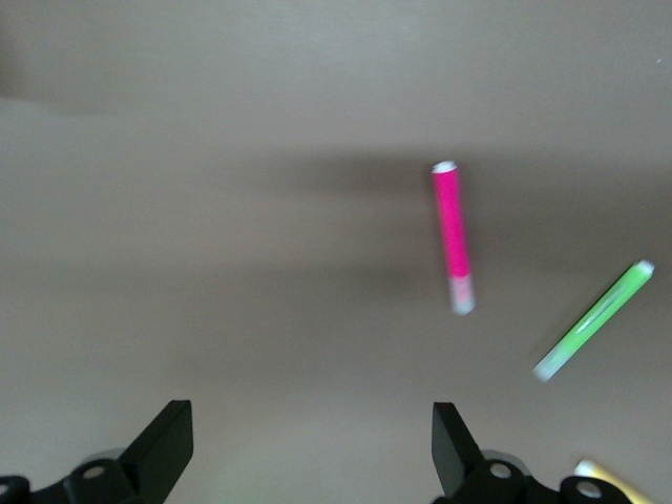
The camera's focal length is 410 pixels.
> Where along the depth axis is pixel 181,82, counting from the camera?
30.8 centimeters.
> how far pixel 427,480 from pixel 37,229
The distance is about 47.0 centimeters.
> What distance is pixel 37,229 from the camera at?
Pixel 37,229 sits about 36.3 centimeters away.
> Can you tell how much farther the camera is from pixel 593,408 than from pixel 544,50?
The gap is 11.6 centimeters.
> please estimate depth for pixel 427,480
45.1 centimeters from the camera.
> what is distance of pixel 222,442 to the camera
Around 44.9 centimeters.
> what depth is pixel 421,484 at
Estimated at 45.5 centimeters.
